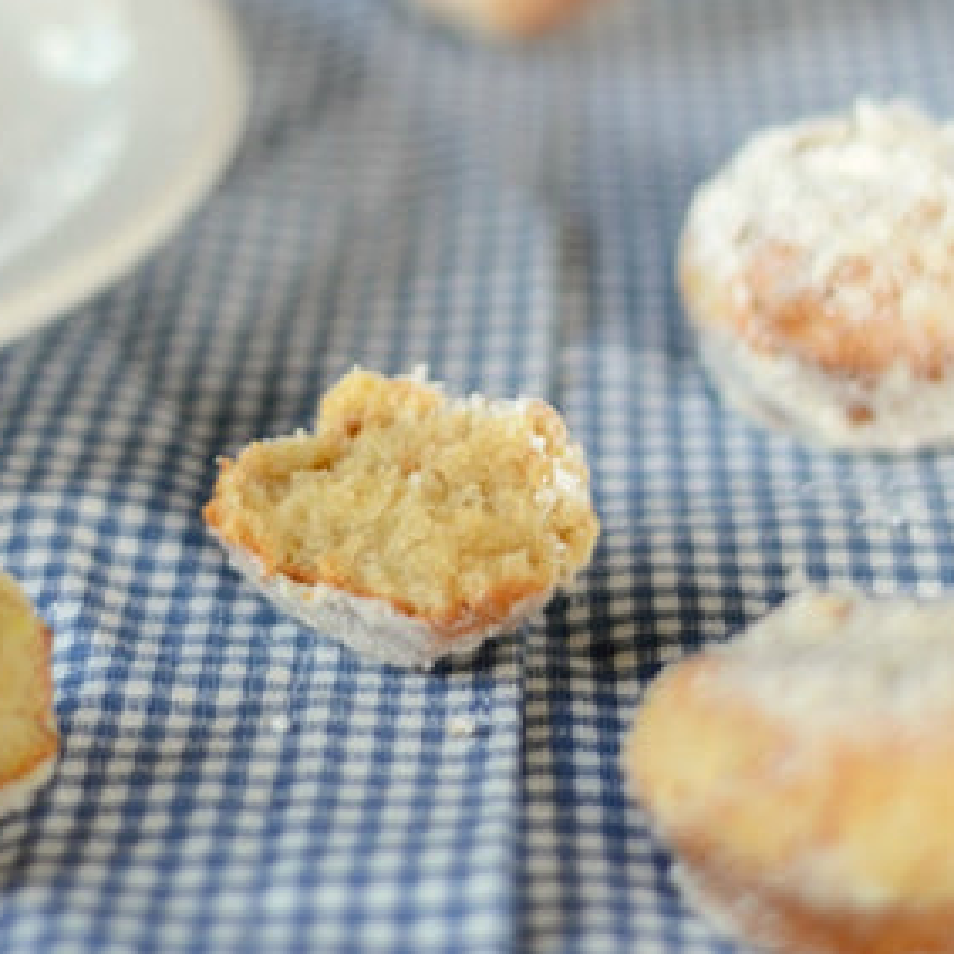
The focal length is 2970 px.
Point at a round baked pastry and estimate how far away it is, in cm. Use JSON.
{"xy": [409, 517], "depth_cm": 33.3}
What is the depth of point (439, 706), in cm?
32.8
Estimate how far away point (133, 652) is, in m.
0.335
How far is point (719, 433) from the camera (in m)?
0.378
